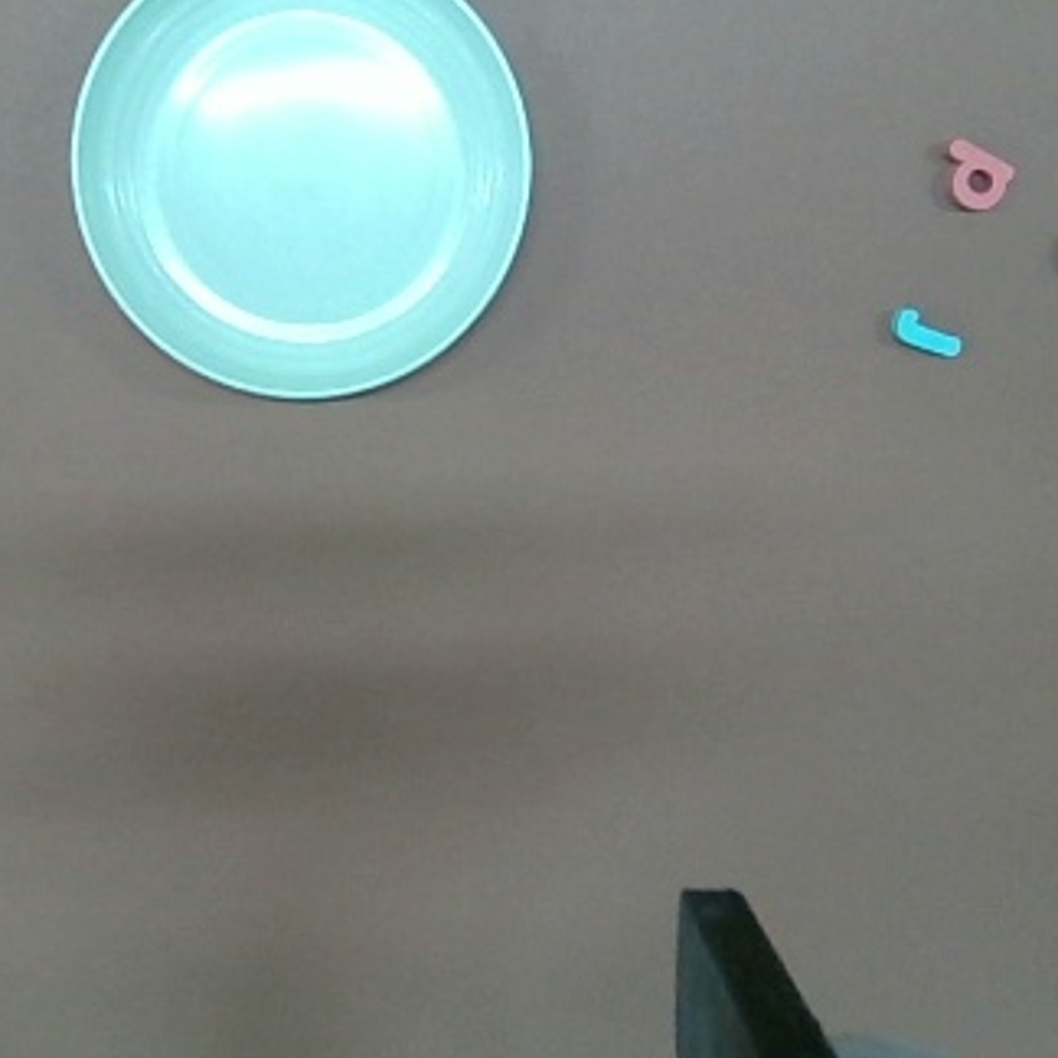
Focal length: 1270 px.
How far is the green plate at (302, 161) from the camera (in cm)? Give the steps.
Actual size: about 19.8 cm
Edges: (70, 164), (533, 164)
Size in the image = 533 - 70 = 463 px
Distance = focal length * actual size / size in the image = 1270 * 19.8 / 463 = 54.3 cm
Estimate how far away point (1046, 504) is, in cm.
59.6
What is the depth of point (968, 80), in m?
0.563
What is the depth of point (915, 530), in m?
0.597
